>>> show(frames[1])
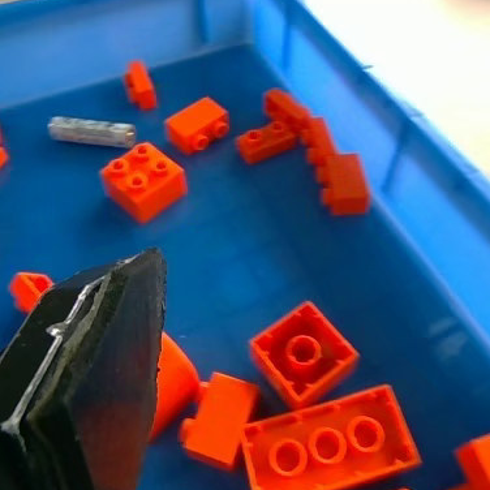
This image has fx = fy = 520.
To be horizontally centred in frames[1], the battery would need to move right.
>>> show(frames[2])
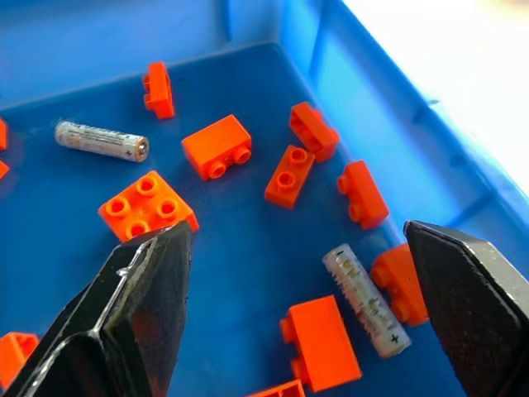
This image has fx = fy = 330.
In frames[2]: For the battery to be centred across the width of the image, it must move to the left.
